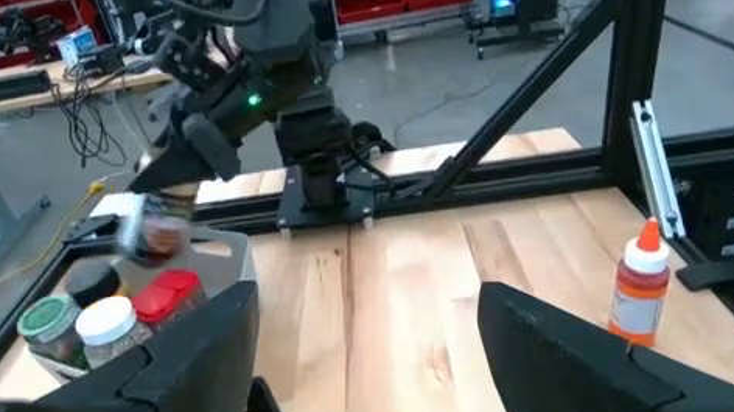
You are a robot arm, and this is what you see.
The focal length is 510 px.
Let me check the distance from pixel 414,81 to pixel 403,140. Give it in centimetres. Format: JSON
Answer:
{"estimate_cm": 93.3}
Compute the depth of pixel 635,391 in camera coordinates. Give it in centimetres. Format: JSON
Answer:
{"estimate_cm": 6.3}
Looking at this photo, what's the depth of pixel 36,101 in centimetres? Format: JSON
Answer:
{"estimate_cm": 180.6}
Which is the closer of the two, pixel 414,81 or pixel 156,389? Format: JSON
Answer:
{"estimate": "pixel 156,389"}
